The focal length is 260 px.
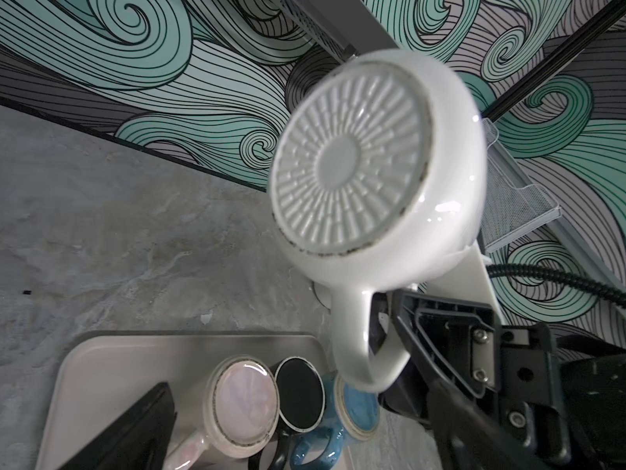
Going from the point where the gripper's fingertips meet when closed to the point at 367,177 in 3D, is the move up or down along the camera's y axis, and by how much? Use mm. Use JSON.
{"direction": "up", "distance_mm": 72}

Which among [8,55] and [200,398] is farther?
[8,55]

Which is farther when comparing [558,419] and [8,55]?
[8,55]

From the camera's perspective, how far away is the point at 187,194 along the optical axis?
50.7 centimetres

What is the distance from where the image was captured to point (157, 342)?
1.086 ft

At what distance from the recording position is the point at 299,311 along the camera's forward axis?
52.6 cm

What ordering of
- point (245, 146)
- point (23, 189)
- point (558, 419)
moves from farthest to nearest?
point (245, 146)
point (23, 189)
point (558, 419)

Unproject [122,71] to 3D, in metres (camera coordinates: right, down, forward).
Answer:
(-0.315, -0.252, 0.423)

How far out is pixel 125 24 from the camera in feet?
1.259

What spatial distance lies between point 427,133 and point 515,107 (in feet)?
2.589

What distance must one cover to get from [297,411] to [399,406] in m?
0.197

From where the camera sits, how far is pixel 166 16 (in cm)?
39.4

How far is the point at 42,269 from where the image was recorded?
29.4cm

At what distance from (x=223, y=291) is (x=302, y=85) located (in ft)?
1.352

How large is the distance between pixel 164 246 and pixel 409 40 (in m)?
0.586

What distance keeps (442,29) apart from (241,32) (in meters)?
0.394

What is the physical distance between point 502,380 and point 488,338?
0.075 ft

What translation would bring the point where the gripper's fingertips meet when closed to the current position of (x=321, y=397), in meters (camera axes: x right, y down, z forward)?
(0.015, 0.144, 0.244)

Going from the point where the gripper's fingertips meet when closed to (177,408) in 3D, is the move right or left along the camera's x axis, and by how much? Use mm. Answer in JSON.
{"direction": "left", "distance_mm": 154}

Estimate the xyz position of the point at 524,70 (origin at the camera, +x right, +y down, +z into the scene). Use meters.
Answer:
(0.504, -0.368, 0.663)

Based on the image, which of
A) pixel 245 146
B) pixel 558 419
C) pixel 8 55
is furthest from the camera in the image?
pixel 245 146

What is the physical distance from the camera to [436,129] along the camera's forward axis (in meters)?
0.089

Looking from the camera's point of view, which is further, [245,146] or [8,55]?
[245,146]

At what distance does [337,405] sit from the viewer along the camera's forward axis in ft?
1.081

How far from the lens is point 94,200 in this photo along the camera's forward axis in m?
0.382

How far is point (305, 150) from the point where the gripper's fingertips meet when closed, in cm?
9.1

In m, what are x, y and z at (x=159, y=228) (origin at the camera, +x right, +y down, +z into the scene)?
(-0.258, -0.010, 0.429)
